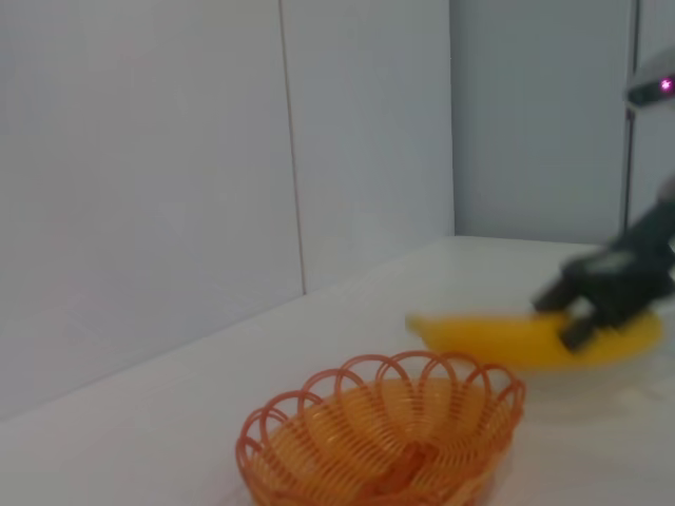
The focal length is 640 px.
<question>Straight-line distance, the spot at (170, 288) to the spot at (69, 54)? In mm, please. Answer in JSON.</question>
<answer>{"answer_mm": 215}</answer>
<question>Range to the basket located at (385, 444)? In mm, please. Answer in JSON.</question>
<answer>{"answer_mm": 395}</answer>
